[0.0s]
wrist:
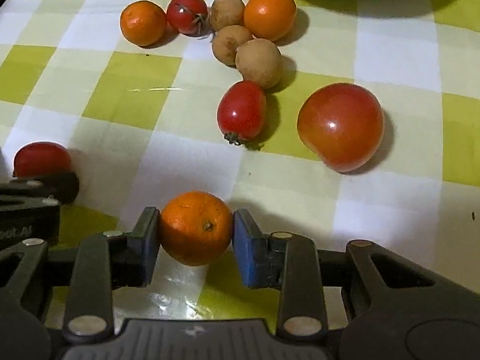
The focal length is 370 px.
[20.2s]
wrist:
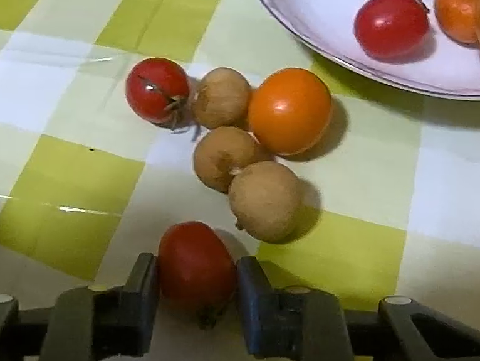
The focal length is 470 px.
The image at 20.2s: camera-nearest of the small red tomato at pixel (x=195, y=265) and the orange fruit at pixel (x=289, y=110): the small red tomato
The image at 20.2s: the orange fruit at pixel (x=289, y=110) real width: 1.3 inches
